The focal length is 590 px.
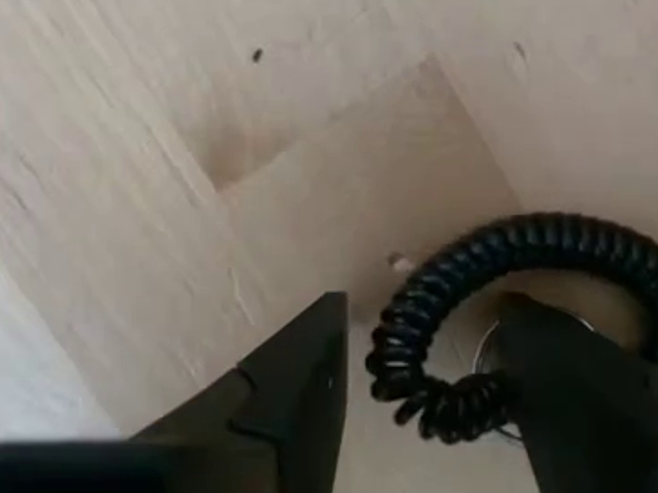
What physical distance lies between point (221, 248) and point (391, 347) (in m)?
0.037

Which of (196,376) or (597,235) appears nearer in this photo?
(597,235)

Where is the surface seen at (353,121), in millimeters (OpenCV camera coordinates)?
(5, -23, 106)

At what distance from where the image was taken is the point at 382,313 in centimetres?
10.7

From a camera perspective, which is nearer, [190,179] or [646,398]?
[646,398]

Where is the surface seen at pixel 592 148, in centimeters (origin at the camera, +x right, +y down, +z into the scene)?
(4.7, -1.7, 10.0)

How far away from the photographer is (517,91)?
0.330 ft

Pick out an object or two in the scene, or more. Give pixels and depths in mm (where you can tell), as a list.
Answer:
- coil (416, 371): 105 mm
- black coiled rubber-band ring (566, 237)

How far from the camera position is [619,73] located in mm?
98

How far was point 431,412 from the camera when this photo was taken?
4.12 inches

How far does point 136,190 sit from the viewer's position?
0.115m

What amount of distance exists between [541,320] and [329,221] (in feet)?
0.136

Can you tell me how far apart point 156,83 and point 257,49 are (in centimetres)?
2.0

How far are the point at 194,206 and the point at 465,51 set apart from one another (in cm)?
5.7

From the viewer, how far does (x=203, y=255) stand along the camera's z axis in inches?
4.51

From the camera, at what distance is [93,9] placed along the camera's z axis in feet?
0.363

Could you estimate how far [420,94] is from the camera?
0.103m

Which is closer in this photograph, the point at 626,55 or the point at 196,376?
the point at 626,55
